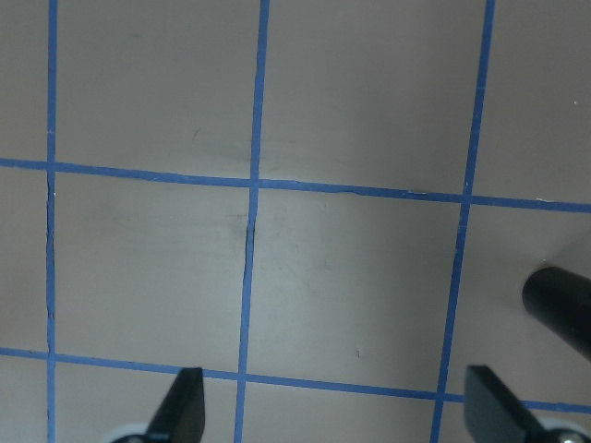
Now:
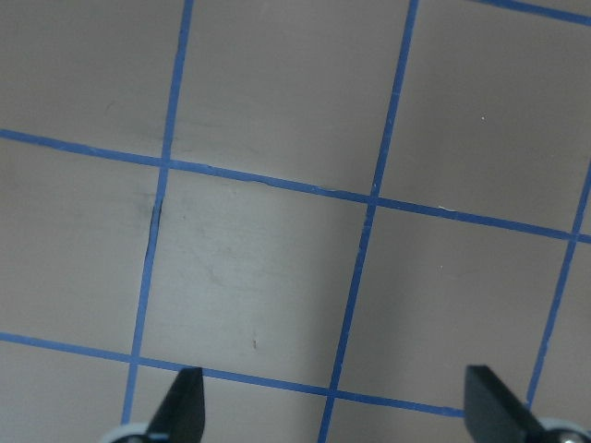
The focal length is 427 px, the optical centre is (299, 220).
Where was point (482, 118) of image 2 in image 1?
[575, 102]
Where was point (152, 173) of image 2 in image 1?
[243, 194]
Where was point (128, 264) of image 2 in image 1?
[228, 285]
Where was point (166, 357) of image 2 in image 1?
[272, 372]
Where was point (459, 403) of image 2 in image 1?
[574, 398]
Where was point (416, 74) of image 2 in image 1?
[500, 65]
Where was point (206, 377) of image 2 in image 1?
[311, 390]
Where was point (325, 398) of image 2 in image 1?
[433, 402]
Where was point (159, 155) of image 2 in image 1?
[248, 176]
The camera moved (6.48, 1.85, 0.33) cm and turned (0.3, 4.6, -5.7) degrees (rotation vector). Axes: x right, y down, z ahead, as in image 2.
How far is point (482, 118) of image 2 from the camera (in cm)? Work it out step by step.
Match in image 1: (575, 102)
Lens distortion: small
With the camera's turn undone = (575, 102) rotated by (-0.3, -4.6, 5.7) degrees = (538, 135)
Disparity in x = 538 − 482 = 56 px
Pixels from centre = 538 − 299 = 239 px
Depth = (focal length × move right − pixels from centre × move ahead) / disparity = (427 × 6.48 − 239 × 0.33) / 56 = (2766.96 − 78.87) / 56 = 2688.09 / 56 = 48.0 cm
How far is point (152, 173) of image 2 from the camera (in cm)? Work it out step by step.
Match in image 1: (243, 194)
Lens distortion: small
With the camera's turn undone = (243, 194) rotated by (-0.3, -4.6, 5.7) degrees = (211, 189)
Disparity in x = 211 − 152 = 59 px
Pixels from centre = 211 − 299 = -88 px
Depth = (focal length × move right − pixels from centre × move ahead) / disparity = (427 × 6.48 − (-88) × 0.33) / 59 = (2766.96 − (-29.04)) / 59 = 2796 / 59 = 47.4 cm
